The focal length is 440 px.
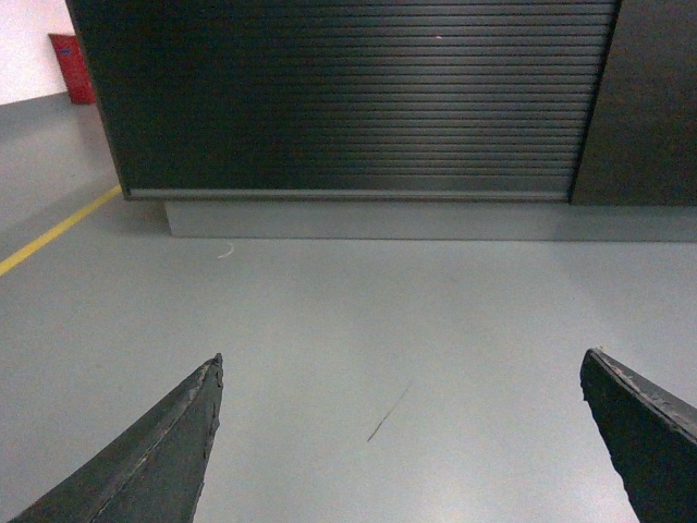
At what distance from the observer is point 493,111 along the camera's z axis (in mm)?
1146

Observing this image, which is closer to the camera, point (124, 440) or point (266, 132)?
point (124, 440)

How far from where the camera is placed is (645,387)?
8.4 cm

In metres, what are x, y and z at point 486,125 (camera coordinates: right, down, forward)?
(0.344, -0.385, 1.164)

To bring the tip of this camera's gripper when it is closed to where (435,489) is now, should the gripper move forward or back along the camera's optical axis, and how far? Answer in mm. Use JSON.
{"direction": "forward", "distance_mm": 577}

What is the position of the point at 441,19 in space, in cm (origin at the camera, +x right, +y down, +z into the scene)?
(20.4, -60.5, 105.0)

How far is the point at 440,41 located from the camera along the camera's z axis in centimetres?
107.3

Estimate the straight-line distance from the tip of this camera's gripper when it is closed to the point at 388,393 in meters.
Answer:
0.78

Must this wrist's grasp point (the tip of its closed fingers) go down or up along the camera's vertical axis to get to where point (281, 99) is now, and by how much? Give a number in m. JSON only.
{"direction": "up", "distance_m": 0.475}

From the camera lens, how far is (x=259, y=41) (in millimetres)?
1092

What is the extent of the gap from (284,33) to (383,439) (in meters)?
0.97

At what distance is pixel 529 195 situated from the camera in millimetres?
1247

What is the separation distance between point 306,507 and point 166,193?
1010 millimetres

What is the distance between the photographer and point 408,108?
115.1cm

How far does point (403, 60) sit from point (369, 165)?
11.02 inches

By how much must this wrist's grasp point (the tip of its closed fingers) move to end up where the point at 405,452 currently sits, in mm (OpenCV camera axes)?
(73, 284, 631)

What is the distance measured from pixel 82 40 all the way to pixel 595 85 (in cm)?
131.1

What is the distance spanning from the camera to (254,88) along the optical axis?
3.772 ft

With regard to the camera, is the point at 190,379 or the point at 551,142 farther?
the point at 551,142

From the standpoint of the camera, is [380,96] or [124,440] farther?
[380,96]

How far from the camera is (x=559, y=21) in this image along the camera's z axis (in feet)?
3.42

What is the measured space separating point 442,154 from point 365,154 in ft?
0.70

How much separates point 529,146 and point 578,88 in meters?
0.18

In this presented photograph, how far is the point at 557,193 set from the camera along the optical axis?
1.24 metres

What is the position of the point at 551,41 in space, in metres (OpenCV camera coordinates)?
(0.475, -0.558, 1.065)
